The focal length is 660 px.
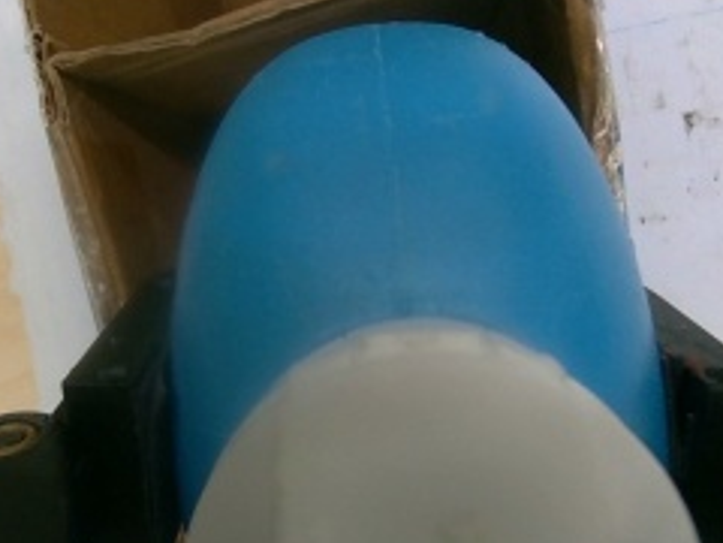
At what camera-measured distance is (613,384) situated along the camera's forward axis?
72 millimetres

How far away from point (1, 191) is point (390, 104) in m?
0.29

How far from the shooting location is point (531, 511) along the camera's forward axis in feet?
0.17

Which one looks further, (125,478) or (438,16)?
(438,16)

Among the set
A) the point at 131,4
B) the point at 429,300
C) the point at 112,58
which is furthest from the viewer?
the point at 131,4

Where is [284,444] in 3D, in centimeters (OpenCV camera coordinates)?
(-0.7, 1.5, 5.5)

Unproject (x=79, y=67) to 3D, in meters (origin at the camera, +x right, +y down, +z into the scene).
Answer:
(-0.053, -0.038, 0.120)

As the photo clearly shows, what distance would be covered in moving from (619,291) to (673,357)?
0.01m

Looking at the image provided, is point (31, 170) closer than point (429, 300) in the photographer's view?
No

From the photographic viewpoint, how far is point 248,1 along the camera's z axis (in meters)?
0.27

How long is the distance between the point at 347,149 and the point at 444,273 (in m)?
0.02

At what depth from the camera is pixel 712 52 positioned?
26.2cm

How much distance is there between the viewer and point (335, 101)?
8.0 cm

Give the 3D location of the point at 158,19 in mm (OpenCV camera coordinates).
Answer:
(-60, -74, 189)

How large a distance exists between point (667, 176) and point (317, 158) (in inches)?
9.11

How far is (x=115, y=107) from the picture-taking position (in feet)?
0.46

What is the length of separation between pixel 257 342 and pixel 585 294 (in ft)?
0.12

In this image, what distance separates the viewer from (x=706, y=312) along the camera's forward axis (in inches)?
10.66

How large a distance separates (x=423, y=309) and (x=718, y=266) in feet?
0.80

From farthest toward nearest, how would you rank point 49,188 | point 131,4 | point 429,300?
point 49,188 > point 131,4 > point 429,300

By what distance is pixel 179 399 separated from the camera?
76mm

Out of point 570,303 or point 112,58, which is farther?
point 112,58

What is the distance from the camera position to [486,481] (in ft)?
0.17
